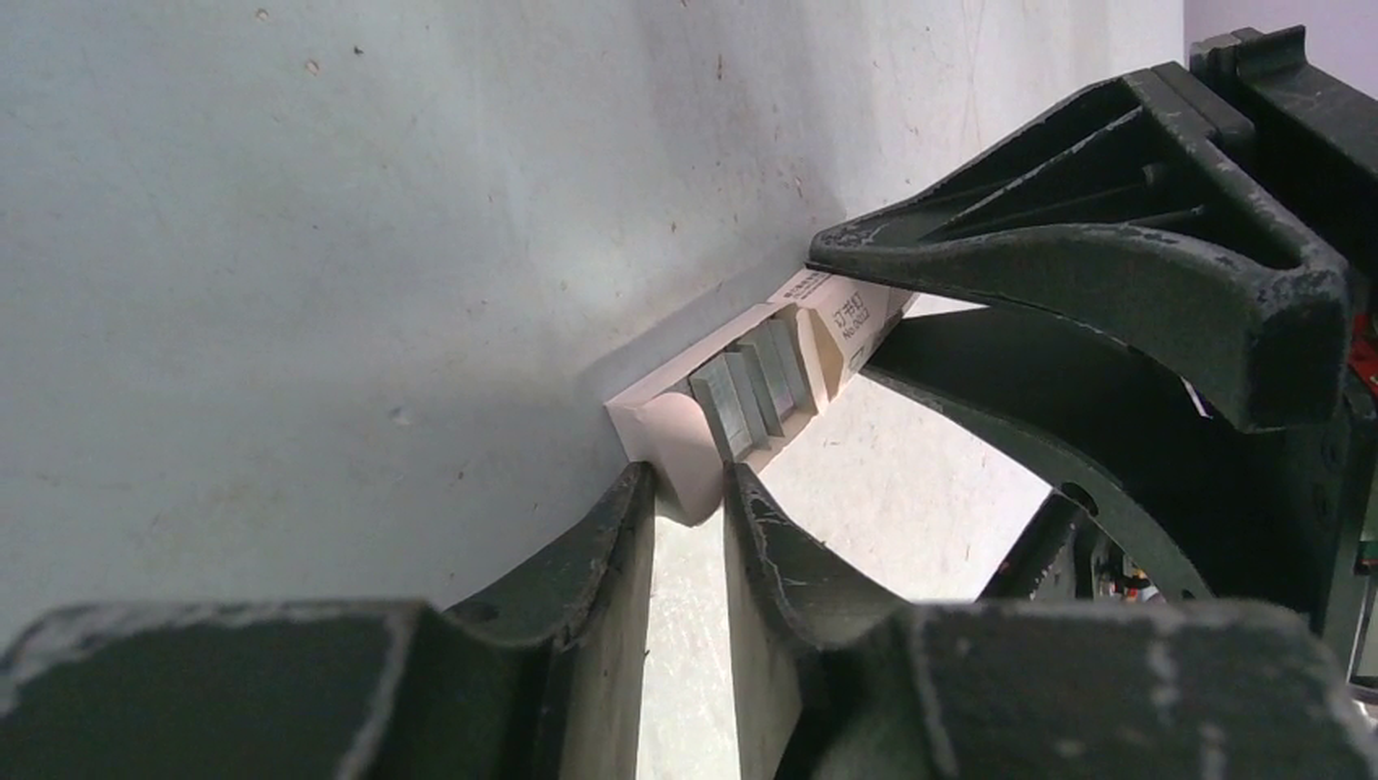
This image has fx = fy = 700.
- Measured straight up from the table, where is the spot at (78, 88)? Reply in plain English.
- It's 0.0 inches up.
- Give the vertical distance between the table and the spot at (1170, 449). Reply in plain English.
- Its height is 3.5 inches.
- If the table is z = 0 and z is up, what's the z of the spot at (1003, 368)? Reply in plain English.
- Its height is 2.0 inches.
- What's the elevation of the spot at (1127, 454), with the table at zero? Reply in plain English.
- Its height is 3.2 inches.
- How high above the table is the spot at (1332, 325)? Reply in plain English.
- Its height is 4.4 inches.
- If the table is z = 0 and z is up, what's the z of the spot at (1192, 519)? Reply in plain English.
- It's 3.7 inches up.
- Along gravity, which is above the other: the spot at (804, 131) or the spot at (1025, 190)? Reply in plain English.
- The spot at (1025, 190) is higher.
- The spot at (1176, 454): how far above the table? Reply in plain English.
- It's 3.5 inches up.
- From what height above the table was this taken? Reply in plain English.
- It's 4.5 inches up.
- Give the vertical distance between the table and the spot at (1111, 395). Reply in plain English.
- It's 3.0 inches up.
